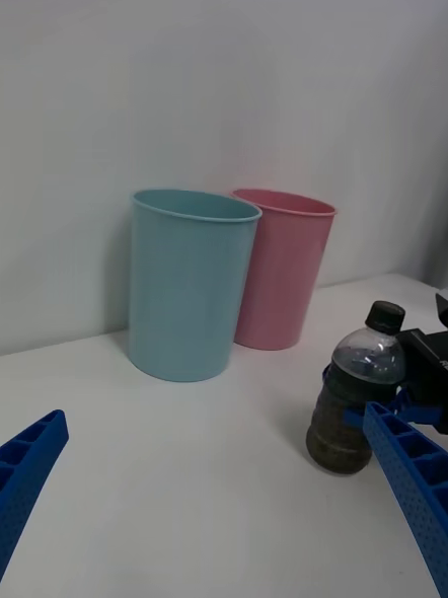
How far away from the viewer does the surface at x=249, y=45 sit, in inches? 21.1
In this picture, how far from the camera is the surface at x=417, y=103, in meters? 0.846
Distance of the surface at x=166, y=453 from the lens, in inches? 14.9
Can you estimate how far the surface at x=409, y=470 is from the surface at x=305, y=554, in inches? 10.3
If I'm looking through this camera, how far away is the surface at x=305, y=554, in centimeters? 31.7
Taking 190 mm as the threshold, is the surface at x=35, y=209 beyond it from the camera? yes
